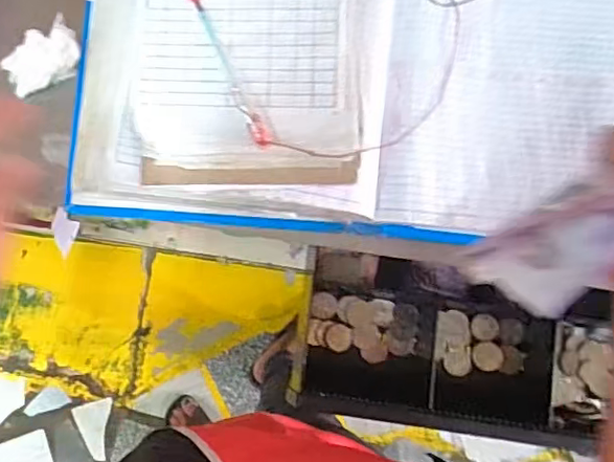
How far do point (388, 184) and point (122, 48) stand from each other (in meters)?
0.22

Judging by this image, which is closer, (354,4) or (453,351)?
(354,4)

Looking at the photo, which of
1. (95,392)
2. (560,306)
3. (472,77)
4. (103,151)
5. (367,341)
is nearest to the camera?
(560,306)

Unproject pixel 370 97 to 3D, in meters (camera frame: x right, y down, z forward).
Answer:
(0.041, -0.093, 0.456)

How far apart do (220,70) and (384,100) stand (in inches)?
4.84

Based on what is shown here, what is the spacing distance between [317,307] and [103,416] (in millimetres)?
887

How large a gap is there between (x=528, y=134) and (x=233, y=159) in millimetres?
223

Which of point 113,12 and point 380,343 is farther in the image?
point 380,343

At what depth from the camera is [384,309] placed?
0.58 m

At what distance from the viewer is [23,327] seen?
4.106 ft

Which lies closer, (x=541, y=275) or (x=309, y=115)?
(x=541, y=275)

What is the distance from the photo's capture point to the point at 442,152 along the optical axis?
47.7cm

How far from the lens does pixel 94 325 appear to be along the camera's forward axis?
1.30 meters

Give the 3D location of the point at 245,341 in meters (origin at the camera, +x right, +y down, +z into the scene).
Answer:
(-0.139, 0.238, 1.320)

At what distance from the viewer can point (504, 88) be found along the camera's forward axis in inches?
19.66

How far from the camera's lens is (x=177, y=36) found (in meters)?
0.43

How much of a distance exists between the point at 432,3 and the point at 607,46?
139 mm

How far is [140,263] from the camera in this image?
4.321ft

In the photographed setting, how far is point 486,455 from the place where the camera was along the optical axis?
4.633 feet

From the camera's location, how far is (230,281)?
4.371ft

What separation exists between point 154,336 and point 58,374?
0.751 feet

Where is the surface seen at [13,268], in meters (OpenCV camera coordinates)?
(-0.647, 0.081, 1.248)

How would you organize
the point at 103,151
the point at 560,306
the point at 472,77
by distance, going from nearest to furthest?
1. the point at 560,306
2. the point at 103,151
3. the point at 472,77
